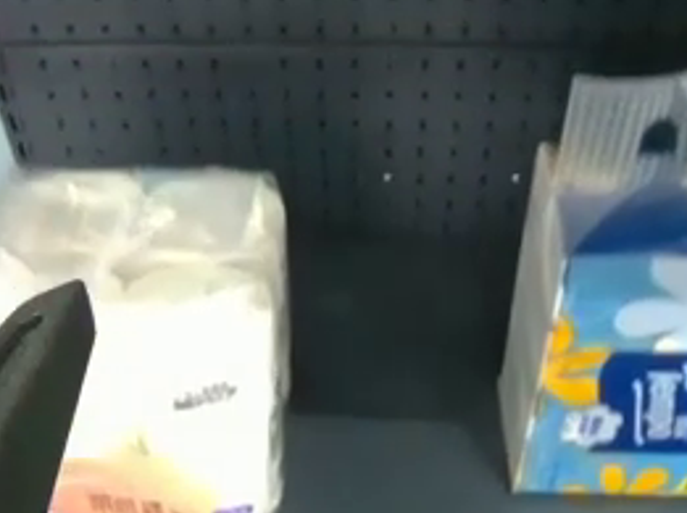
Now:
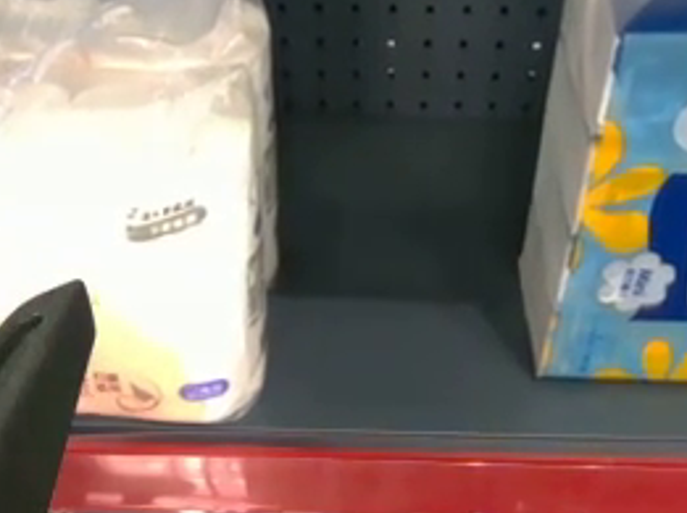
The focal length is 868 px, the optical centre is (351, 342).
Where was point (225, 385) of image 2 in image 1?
[250, 509]
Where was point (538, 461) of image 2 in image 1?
out of view
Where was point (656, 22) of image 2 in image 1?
[597, 246]
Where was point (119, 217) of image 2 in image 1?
[168, 398]
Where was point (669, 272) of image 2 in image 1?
[618, 418]
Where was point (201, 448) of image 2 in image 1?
out of view
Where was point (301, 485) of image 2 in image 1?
out of view
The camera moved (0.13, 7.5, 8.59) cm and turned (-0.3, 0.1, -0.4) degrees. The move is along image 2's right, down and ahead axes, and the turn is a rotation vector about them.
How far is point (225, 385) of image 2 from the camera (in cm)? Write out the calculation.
Same point in image 1: (250, 509)
Lens distortion: small
Corrected for the turn = (250, 509) rotated by (0.3, -0.1, 0.4) degrees = (247, 504)
Shift in y = 504 - 385 = 119 px
Pixels from centre = 504 - 342 = 162 px
Depth = (focal length * move down - pixels from centre * move ahead) / shift = (868 * 7.5 - 162 * 8.59) / 119 = (6510 - 1391.58) / 119 = 5118.42 / 119 = 43.0 cm
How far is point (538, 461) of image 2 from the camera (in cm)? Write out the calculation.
Same point in image 1: out of view, so can't triangulate
Estimated depth ~ 43.8 cm
